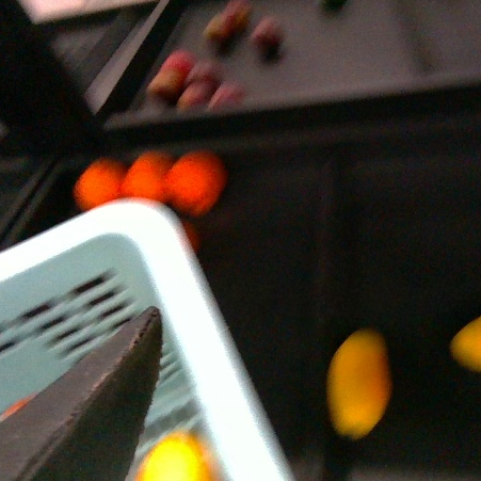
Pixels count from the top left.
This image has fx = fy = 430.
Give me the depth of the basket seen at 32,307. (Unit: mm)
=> Roughly 227 mm.
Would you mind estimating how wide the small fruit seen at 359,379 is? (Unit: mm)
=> Roughly 79 mm.
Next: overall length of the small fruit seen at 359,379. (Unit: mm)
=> Roughly 122 mm.
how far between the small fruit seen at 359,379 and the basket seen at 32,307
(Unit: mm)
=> Roughly 368 mm.
